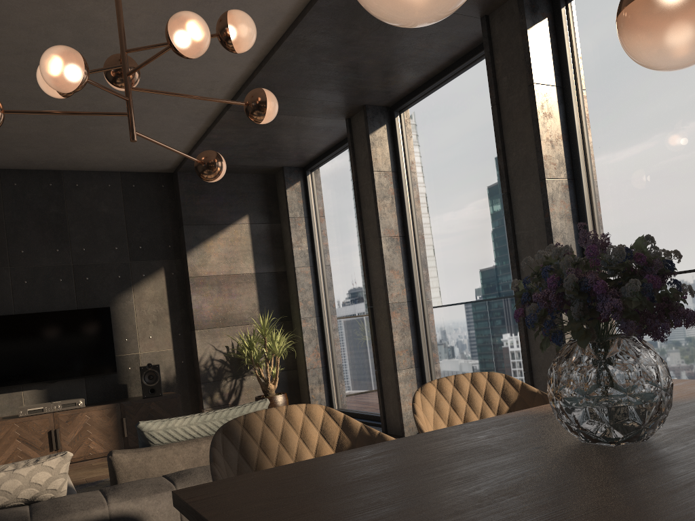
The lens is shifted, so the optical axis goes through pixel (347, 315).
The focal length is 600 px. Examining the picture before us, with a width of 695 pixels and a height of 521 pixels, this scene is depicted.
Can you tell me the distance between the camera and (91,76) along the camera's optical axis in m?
4.35

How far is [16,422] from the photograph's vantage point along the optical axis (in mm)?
5558

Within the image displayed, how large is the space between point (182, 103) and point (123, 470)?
374cm

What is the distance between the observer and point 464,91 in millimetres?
4680

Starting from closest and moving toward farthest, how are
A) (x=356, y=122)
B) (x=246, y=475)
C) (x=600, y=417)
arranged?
(x=600, y=417) < (x=246, y=475) < (x=356, y=122)

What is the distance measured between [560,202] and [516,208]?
31cm

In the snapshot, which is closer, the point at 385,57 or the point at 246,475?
the point at 246,475

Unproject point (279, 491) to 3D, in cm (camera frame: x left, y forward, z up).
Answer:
(12, 103, -30)

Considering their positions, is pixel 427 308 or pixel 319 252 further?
pixel 319 252

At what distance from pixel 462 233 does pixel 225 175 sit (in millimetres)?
3379

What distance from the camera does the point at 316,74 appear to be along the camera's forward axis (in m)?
4.65

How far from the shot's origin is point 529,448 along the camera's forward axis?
44.4 inches

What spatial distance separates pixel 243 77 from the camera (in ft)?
15.3

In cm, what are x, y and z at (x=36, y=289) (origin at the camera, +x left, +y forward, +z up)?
(321, 619, 27)

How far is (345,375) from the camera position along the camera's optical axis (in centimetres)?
683

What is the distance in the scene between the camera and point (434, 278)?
17.2ft

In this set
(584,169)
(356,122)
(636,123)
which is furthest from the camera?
(356,122)

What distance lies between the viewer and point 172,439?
2.28 metres

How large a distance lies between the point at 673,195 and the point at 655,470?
114 inches

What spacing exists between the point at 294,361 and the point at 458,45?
4.11m

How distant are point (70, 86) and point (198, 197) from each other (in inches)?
174

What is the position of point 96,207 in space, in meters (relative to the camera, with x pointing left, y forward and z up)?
(2.74, 6.52, 1.18)
